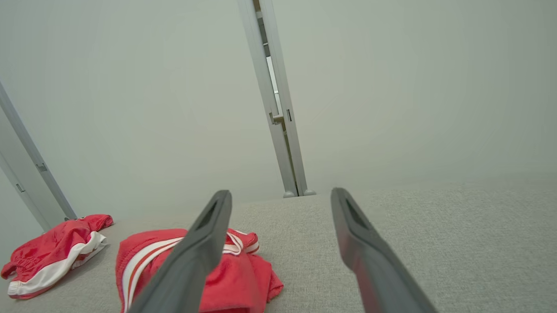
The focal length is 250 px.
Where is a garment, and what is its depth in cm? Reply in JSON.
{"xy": [61, 250], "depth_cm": 41.3}
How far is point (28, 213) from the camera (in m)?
0.943
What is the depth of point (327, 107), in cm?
69.4
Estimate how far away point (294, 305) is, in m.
0.262
